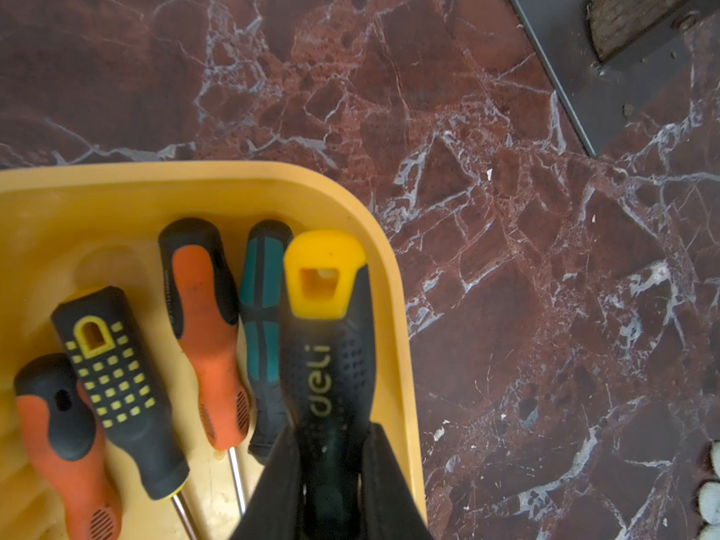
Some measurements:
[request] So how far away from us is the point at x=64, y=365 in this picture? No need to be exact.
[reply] Approx. 11 centimeters
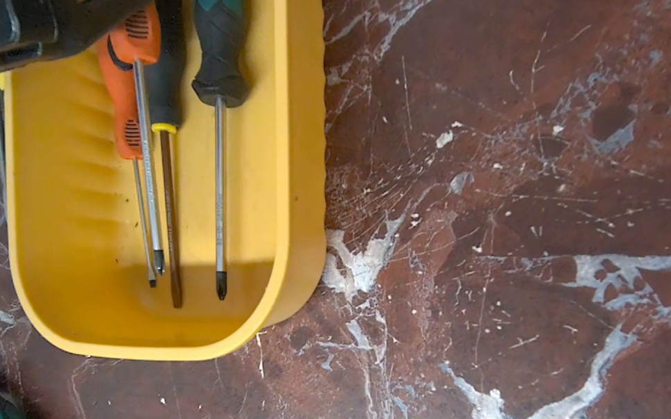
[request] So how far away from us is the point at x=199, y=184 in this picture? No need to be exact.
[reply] Approx. 29 centimeters
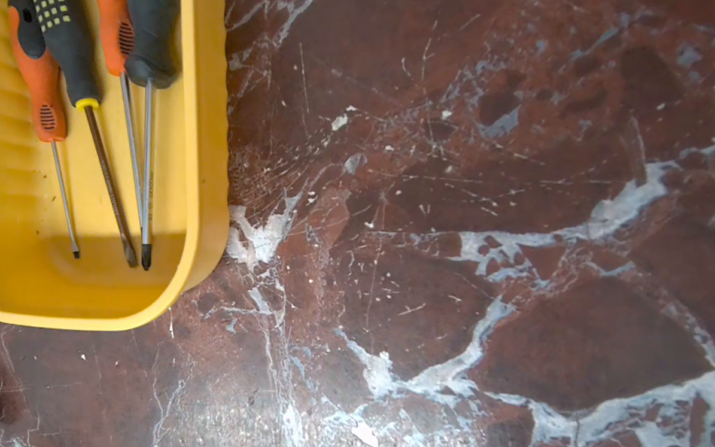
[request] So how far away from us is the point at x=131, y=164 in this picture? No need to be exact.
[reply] Approx. 23 centimeters
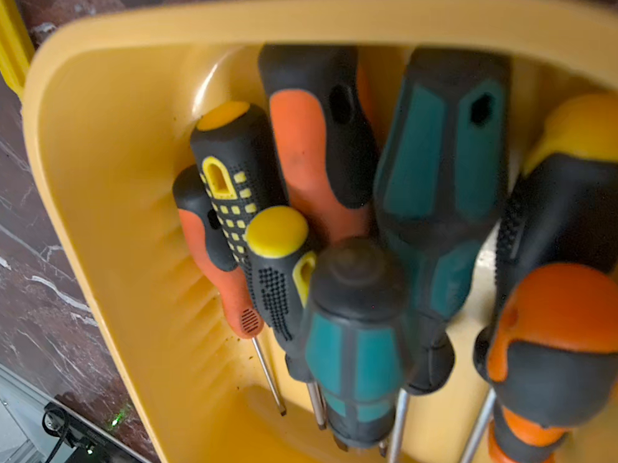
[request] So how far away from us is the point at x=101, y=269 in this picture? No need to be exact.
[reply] Approx. 14 centimeters
